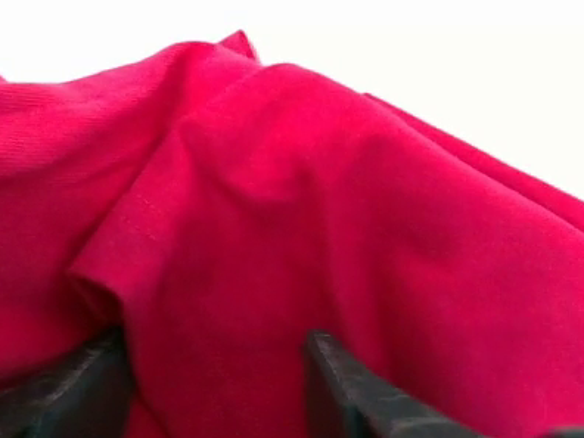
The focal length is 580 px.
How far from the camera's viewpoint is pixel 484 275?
124 millimetres

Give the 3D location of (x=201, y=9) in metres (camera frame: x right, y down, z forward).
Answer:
(-0.028, -0.062, 0.178)

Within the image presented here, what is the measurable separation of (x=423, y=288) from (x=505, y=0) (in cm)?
7.0

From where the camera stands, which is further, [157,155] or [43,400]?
[157,155]

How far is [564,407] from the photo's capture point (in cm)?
11.8

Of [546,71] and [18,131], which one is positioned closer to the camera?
[18,131]

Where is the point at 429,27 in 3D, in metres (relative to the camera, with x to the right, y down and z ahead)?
(0.033, -0.046, 0.149)

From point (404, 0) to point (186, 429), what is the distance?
0.116 m

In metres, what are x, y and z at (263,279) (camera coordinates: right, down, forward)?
(-0.007, 0.014, 0.134)

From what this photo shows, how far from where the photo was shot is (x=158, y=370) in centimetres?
12.7

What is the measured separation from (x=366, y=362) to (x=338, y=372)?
2.1 cm

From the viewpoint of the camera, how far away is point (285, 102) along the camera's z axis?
0.143 metres

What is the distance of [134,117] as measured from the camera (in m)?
0.137

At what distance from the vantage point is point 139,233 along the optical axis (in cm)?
12.6

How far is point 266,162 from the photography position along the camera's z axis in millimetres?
138

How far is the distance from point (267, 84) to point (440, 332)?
7.0 centimetres

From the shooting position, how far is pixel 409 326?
0.124m

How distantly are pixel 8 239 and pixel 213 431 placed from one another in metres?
0.061

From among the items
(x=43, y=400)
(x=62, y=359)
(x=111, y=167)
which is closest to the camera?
(x=43, y=400)

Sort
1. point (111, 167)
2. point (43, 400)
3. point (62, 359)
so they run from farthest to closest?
point (111, 167) → point (62, 359) → point (43, 400)

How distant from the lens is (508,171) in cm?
13.9

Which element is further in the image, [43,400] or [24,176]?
[24,176]

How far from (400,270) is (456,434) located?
5.1 centimetres
